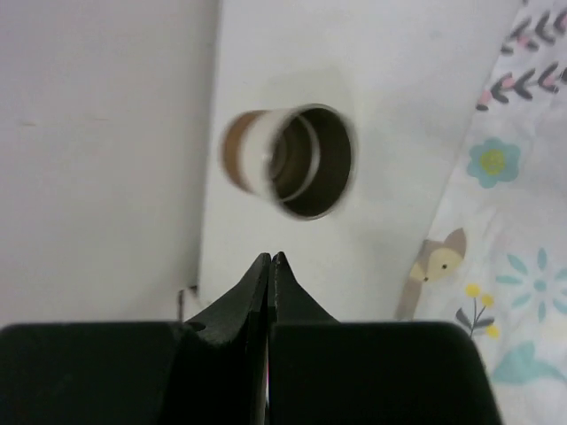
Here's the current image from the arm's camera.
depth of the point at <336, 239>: 29.2 cm
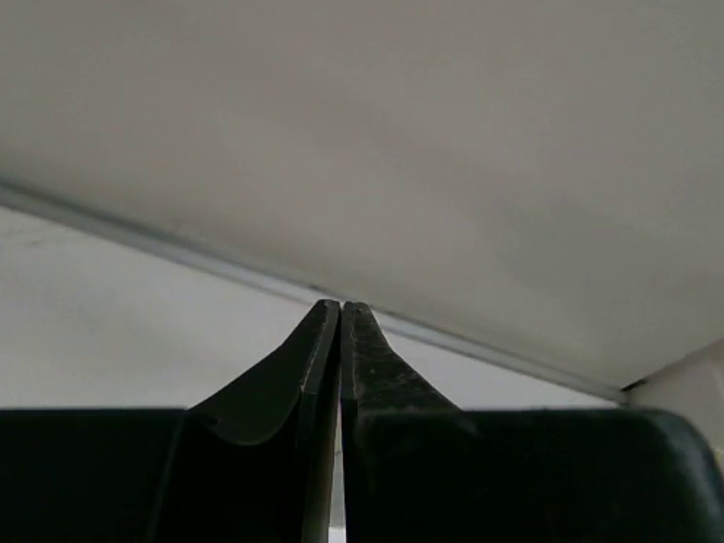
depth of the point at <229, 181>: 62.3 cm
